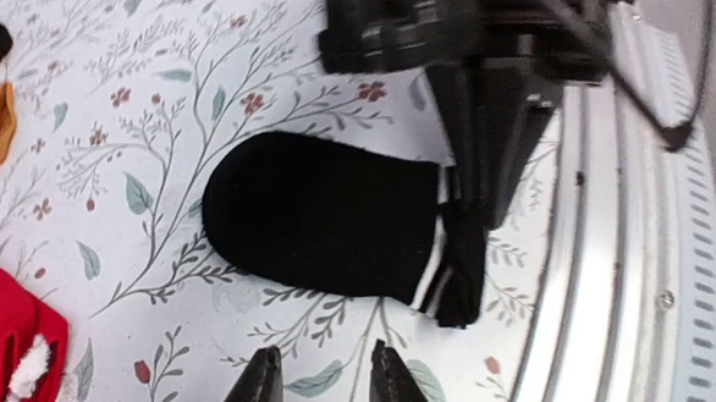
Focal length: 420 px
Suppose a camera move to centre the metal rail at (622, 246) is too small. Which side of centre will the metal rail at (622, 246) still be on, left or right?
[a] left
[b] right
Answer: [b] right
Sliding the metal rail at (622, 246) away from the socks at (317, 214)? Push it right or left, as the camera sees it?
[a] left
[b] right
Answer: [b] right
